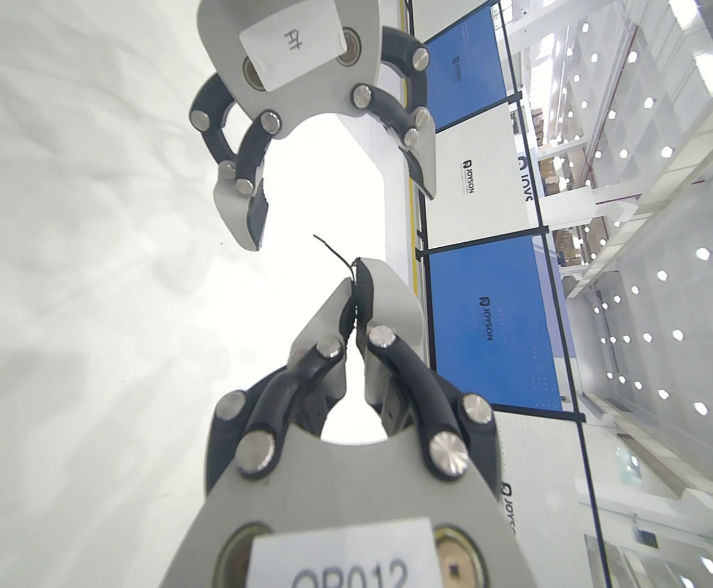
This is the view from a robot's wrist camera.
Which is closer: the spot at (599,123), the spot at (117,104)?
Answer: spot at (117,104)
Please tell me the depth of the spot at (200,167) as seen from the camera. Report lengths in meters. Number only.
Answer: 0.26
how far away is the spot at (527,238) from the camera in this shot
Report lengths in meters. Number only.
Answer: 2.09
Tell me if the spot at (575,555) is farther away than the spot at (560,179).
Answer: nope
